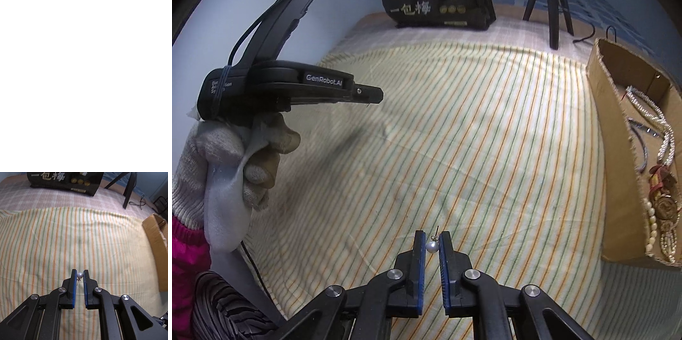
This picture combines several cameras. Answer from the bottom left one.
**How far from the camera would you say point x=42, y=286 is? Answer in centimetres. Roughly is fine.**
Approximately 13 cm.

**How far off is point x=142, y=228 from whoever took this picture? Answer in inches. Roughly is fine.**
Approximately 10 in.

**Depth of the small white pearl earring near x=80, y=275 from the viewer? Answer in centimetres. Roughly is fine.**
Approximately 12 cm.

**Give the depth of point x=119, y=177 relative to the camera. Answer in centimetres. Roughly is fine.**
Approximately 22 cm.

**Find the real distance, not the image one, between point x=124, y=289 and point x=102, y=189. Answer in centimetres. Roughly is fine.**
Approximately 35 cm.

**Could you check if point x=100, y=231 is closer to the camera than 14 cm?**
No.

